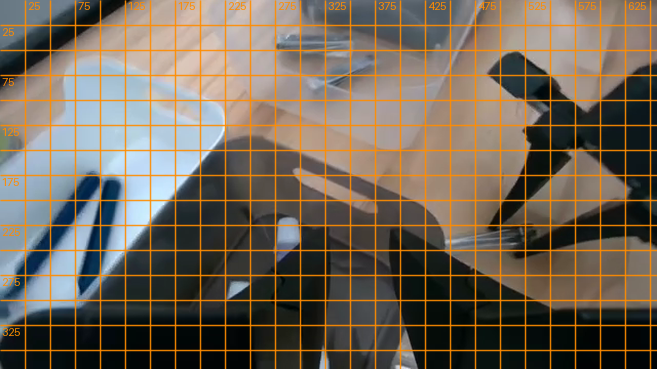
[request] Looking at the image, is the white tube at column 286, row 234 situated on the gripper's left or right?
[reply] left
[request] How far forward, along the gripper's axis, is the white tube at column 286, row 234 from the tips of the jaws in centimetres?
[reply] 11.0 centimetres
